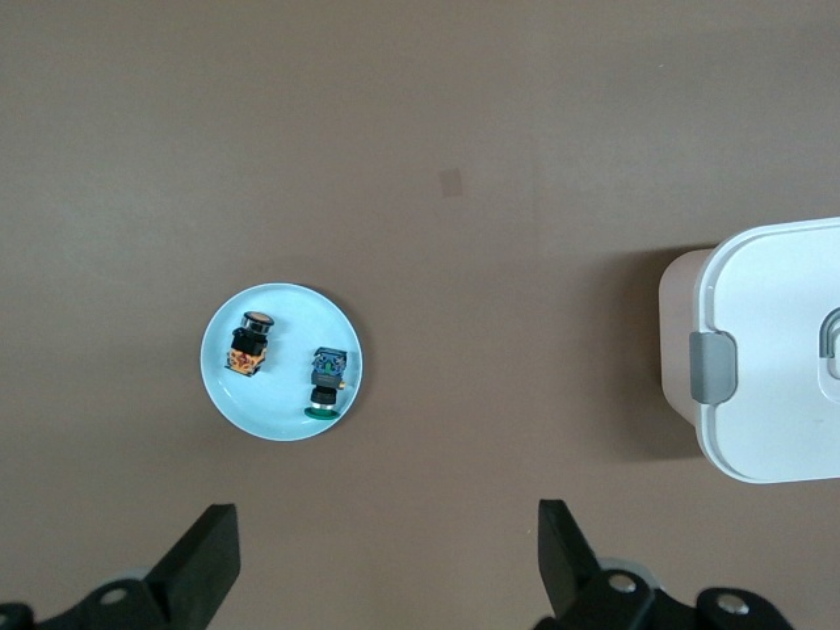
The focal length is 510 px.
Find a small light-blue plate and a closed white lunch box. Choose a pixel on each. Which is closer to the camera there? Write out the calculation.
Small light-blue plate: pixel (282, 416), depth ≈ 60.4 cm
Closed white lunch box: pixel (775, 349), depth ≈ 44.3 cm
Compare the depths: 44.3 < 60.4
Closer: closed white lunch box
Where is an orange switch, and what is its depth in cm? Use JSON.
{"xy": [250, 344], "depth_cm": 56.3}
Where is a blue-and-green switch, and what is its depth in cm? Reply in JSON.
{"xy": [324, 379], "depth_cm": 56.9}
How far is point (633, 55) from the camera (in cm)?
55.3
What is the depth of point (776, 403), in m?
0.45
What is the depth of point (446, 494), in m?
0.62
